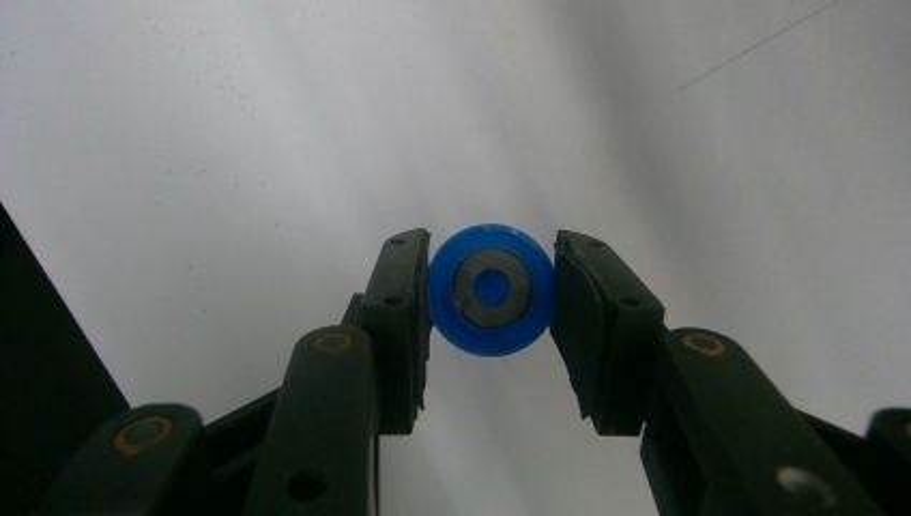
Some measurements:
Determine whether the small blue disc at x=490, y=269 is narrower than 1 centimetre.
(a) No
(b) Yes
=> (a)
